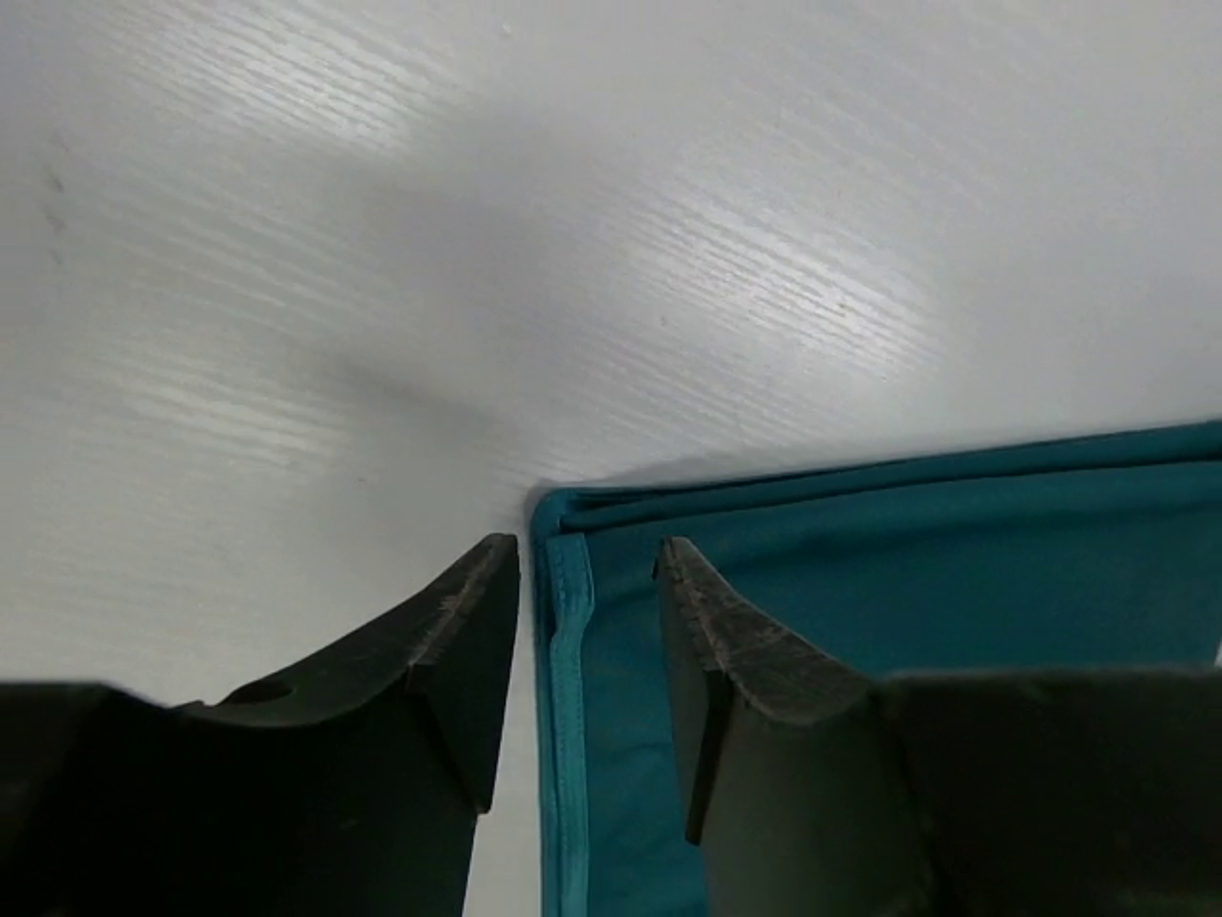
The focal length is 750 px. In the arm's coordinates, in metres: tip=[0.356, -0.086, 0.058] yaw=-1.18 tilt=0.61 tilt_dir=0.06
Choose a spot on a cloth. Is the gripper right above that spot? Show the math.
Cloth: at (1072, 553)
Spot straight below the gripper: (551, 470)
Gap right in the picture ≈ 0.172 m
Gap up in the picture ≈ -0.043 m
Picture right, in the arm's axes = (cos(yaw), sin(yaw)) = (cos(-1.18), sin(-1.18)) = (0.381, -0.925)
Picture up, in the arm's axes = (-sin(yaw), cos(yaw)) = (0.925, 0.381)
Move = gap right · picture right + gap up · picture up = 0.172 · (0.381, -0.925) + (-0.043) · (0.925, 0.381) = (0.026, -0.175) m
New position = tip + move = (0.356, -0.086) + (0.026, -0.175) = (0.382, -0.261) m
Distance to move = √(0.026² + (-0.175)²) = 0.177 m
Lined up (within 0.02 m)? 0.177 ≥ 0.02, so no
